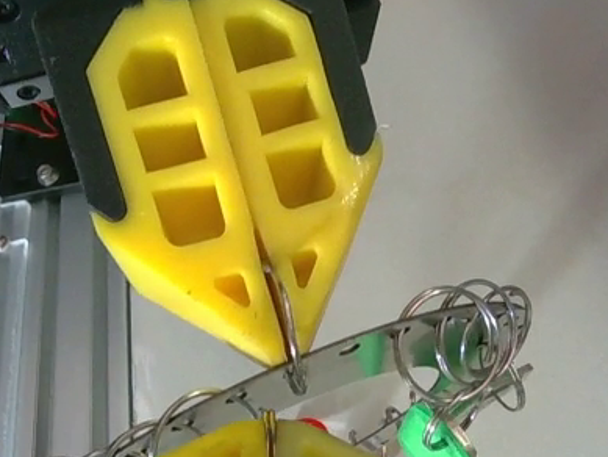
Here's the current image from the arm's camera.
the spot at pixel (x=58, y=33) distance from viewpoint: 9.8 cm
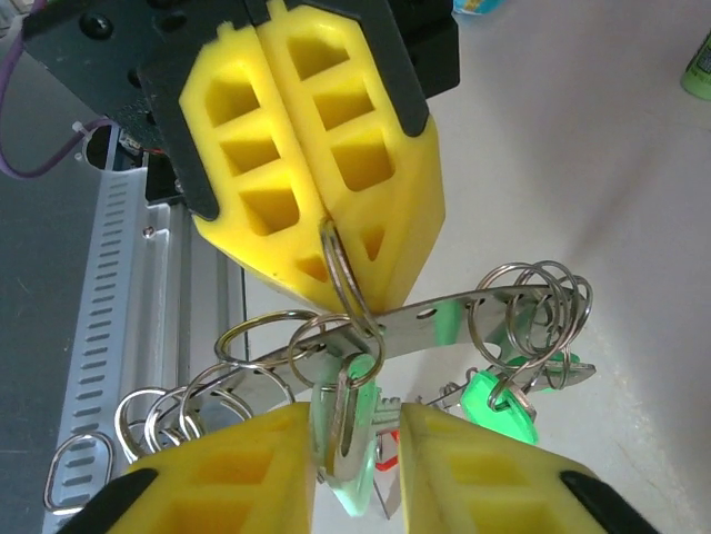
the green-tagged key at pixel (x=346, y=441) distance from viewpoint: 9.2 cm
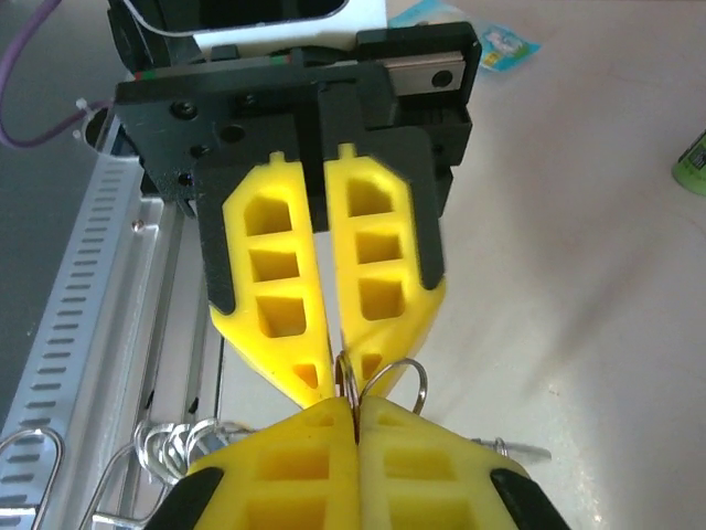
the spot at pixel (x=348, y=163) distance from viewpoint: 10.3 cm
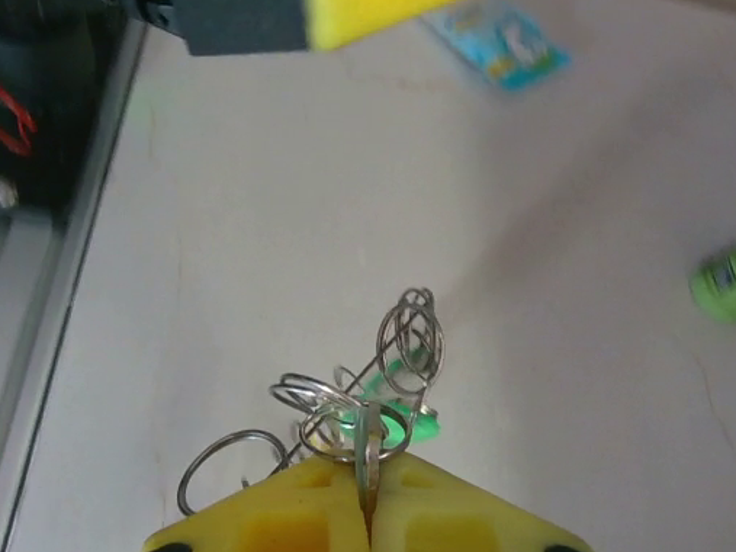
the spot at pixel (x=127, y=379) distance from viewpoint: 30.2 cm
